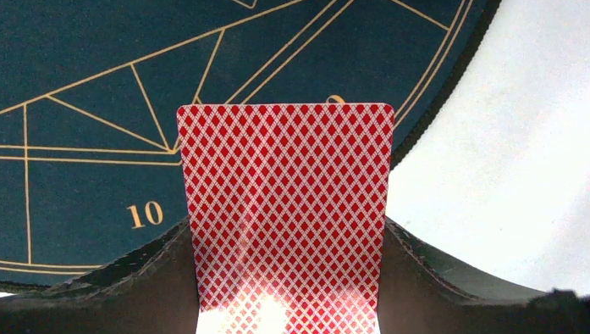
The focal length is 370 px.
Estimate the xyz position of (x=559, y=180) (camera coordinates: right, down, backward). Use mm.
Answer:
(191, 9, -263)

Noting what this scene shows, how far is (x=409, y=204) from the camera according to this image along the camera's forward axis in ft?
0.847

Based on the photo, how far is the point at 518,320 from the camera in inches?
1.91

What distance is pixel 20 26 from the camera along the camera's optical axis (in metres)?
0.216

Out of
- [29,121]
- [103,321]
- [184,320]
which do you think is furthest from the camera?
[29,121]

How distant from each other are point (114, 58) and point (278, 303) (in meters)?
0.185

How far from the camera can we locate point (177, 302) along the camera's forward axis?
0.102 metres

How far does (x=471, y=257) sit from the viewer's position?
27.1 centimetres

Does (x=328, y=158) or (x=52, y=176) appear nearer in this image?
(x=328, y=158)

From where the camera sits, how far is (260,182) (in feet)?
0.363

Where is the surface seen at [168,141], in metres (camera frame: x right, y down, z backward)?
(-0.082, -0.016, -0.236)

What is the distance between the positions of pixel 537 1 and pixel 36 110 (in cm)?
32.7

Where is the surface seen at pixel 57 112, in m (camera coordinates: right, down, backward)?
(-0.150, -0.035, -0.227)

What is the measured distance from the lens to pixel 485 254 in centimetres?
27.1

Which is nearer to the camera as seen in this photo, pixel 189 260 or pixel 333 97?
pixel 189 260

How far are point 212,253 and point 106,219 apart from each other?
0.528 ft

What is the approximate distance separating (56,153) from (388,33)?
22.7 centimetres

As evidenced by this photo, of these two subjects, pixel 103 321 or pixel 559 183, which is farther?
pixel 559 183

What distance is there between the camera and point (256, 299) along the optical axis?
0.401 feet

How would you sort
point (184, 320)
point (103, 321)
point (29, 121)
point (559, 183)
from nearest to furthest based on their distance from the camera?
point (103, 321), point (184, 320), point (29, 121), point (559, 183)

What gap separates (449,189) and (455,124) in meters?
0.046

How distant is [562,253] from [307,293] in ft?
0.828

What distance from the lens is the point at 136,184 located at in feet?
0.786
